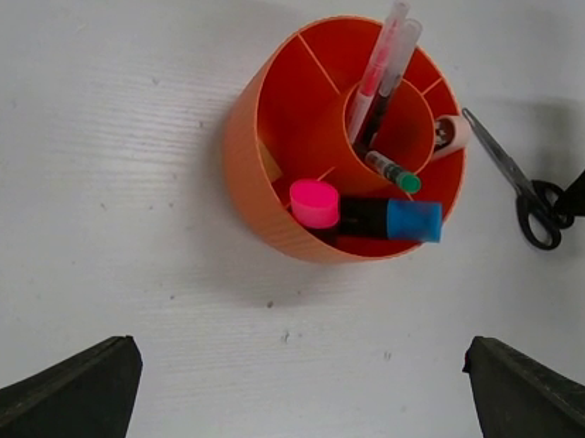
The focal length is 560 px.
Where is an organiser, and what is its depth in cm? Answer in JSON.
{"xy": [284, 132], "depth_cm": 37.5}
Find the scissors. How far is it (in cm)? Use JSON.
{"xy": [536, 195], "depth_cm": 51.7}
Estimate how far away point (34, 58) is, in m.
0.34
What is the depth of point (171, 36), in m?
0.38
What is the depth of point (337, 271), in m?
0.43
